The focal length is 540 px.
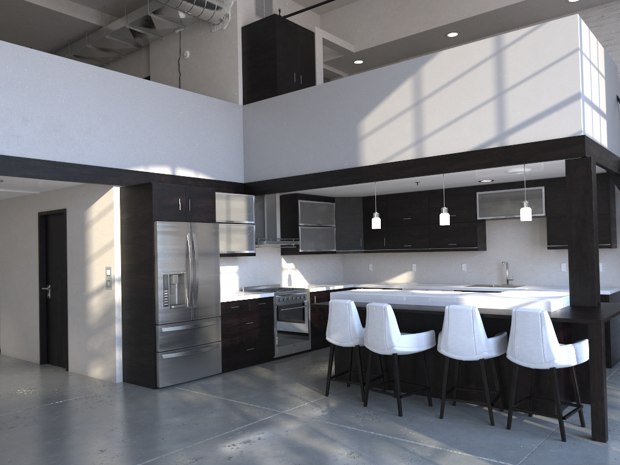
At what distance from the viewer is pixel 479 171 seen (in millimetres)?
6106

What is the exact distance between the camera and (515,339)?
4.08 m

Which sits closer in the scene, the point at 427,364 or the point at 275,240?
the point at 427,364

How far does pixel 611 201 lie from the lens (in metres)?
6.48

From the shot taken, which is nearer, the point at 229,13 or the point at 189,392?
the point at 189,392

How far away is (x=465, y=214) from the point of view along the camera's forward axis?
7.58 meters

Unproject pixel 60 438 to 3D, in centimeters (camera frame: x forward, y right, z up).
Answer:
(418, -194, -154)

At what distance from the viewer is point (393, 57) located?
8941 mm

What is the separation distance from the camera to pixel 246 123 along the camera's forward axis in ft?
24.7

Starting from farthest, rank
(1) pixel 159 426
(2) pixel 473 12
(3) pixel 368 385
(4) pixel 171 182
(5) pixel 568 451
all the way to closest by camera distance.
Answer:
(2) pixel 473 12 > (4) pixel 171 182 > (3) pixel 368 385 > (1) pixel 159 426 > (5) pixel 568 451

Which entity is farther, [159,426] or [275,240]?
[275,240]

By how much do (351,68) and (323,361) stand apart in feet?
17.2

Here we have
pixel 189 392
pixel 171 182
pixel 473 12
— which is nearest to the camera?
pixel 189 392

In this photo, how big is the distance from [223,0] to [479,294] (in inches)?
214

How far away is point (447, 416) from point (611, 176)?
3.66 metres

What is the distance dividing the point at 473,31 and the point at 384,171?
3.34 metres

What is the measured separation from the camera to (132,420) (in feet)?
15.1

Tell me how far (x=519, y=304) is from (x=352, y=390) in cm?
186

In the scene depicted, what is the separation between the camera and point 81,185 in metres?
6.46

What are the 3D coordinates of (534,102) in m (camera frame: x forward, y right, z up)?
(5.07, 2.12, 1.30)

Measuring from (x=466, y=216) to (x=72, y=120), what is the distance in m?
5.16

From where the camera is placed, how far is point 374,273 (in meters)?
8.92

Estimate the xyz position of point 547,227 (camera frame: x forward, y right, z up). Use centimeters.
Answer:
(689, 304, 16)
